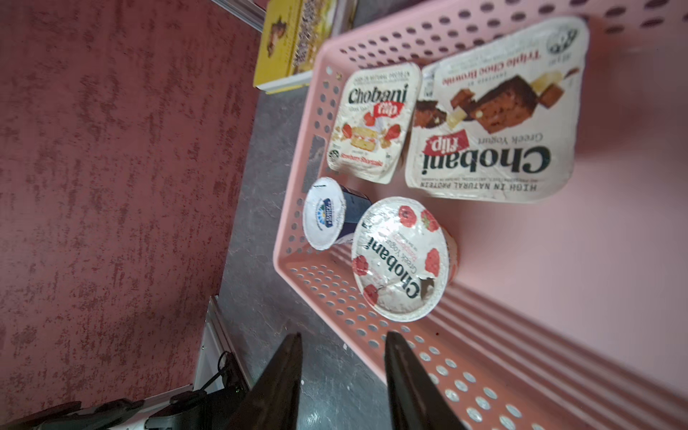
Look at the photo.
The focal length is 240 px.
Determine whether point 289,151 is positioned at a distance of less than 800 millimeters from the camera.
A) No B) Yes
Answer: B) Yes
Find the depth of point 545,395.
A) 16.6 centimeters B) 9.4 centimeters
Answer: A) 16.6 centimeters
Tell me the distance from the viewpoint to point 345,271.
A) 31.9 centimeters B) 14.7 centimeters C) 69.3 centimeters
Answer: A) 31.9 centimeters
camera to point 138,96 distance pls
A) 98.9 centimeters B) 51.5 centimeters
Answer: B) 51.5 centimeters
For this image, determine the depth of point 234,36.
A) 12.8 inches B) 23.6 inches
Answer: B) 23.6 inches
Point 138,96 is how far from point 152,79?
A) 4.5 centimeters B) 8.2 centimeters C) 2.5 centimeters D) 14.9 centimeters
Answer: A) 4.5 centimeters
